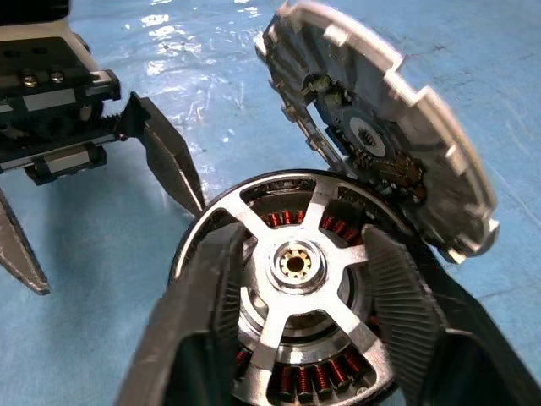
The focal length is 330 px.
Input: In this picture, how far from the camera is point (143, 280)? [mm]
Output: 172 mm
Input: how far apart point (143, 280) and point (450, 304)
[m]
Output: 0.148 m
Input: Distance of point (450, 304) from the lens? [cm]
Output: 6.5 cm
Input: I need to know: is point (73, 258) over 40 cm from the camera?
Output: nope
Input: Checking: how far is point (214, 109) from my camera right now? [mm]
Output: 269 mm
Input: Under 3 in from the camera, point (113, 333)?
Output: nope
